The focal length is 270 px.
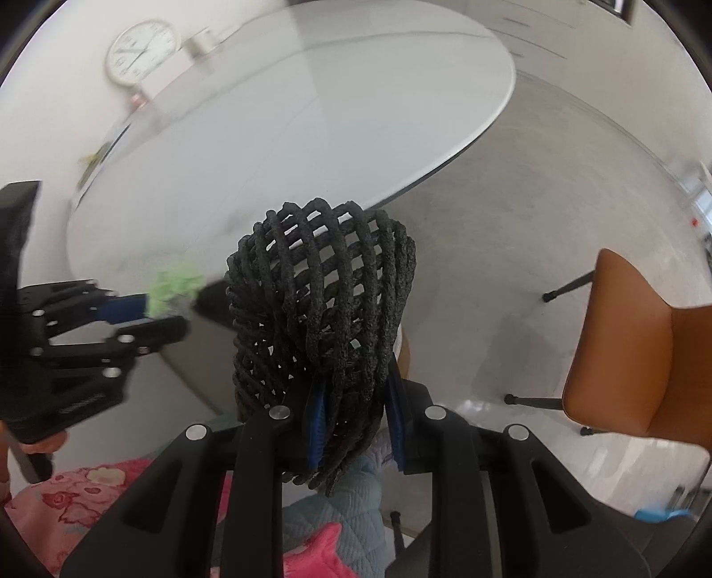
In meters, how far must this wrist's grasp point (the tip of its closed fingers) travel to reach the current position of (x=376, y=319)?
0.046

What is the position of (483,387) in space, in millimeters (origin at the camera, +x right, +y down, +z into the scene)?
(443, 326, 835)

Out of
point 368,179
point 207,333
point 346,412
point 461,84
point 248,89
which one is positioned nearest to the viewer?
point 346,412

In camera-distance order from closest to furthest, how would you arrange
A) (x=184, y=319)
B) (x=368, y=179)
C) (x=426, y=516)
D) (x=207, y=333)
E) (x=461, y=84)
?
(x=184, y=319) < (x=368, y=179) < (x=461, y=84) < (x=426, y=516) < (x=207, y=333)

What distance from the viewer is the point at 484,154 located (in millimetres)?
1097

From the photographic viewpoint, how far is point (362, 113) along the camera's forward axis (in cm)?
28.5

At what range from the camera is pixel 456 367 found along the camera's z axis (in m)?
0.871

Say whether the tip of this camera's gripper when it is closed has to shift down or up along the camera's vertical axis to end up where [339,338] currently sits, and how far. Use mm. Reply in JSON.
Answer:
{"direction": "up", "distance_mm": 22}

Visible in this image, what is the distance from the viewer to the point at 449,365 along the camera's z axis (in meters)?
0.878

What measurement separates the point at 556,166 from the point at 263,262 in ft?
5.132

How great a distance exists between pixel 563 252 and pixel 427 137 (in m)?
1.037

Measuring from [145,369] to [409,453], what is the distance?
4.193 feet

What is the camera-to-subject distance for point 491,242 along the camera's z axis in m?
0.974

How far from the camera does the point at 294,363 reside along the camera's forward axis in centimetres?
10.1

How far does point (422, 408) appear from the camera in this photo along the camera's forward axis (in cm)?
7.7

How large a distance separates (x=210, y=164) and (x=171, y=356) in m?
1.109

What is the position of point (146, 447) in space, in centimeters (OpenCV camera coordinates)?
(-65.9, 48.6, 56.9)

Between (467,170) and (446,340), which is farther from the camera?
(467,170)

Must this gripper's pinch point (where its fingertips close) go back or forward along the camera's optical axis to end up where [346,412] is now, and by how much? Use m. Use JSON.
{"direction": "back", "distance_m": 0.034}

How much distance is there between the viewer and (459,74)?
0.295 metres

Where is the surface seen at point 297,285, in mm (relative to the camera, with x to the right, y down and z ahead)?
(-21, -3, 97)

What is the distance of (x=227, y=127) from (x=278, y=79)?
0.136 m

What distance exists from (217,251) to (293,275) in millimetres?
200

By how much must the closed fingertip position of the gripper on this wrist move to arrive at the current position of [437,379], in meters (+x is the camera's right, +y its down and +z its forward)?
(0.278, 0.256, 0.742)

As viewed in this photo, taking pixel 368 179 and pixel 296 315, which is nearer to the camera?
pixel 296 315

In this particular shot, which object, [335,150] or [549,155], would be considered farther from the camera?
[549,155]

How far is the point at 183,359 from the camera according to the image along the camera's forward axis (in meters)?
1.036
